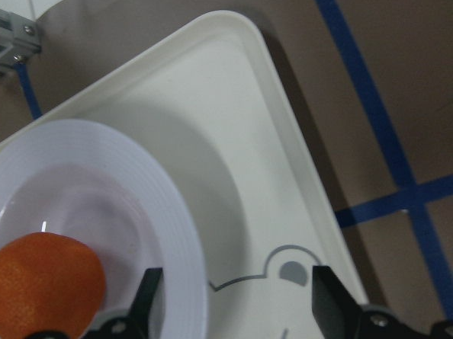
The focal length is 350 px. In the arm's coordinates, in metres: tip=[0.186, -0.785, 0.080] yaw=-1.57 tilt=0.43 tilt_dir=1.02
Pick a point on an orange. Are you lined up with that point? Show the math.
Orange: pixel (43, 282)
Spot straight below the gripper: (271, 260)
Offset right in the picture: about -0.123 m
Offset up in the picture: about -0.008 m
Picture right, in the arm's axes = (cos(yaw), sin(yaw)) = (cos(-1.57), sin(-1.57)) = (0.001, -1.000)
Picture up, in the arm's axes = (-sin(yaw), cos(yaw)) = (1.000, 0.001)
Move = offset right * picture right + offset up * picture up = -0.123 * (0.001, -1.000) + (-0.008) * (1.000, 0.001) = (-0.008, 0.123) m
New position = tip + move = (0.186, -0.785) + (-0.008, 0.123) = (0.178, -0.662) m
Length of the move = sqrt((-0.008)^2 + 0.123^2) = 0.123 m
Lined up (within 0.02 m)? 0.123 >= 0.02, so no
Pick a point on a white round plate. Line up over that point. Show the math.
White round plate: pixel (74, 178)
Spot straight below the gripper: (271, 260)
Offset right in the picture: about -0.135 m
Offset up in the picture: about 0.057 m
Picture right, in the arm's axes = (cos(yaw), sin(yaw)) = (cos(-1.57), sin(-1.57)) = (0.001, -1.000)
Picture up, in the arm's axes = (-sin(yaw), cos(yaw)) = (1.000, 0.001)
Move = offset right * picture right + offset up * picture up = -0.135 * (0.001, -1.000) + 0.057 * (1.000, 0.001) = (0.057, 0.135) m
New position = tip + move = (0.186, -0.785) + (0.057, 0.135) = (0.243, -0.650) m
Length of the move = sqrt(0.057^2 + 0.135^2) = 0.147 m
Lined up to begin with (within 0.02 m)? 0.147 >= 0.02, so no
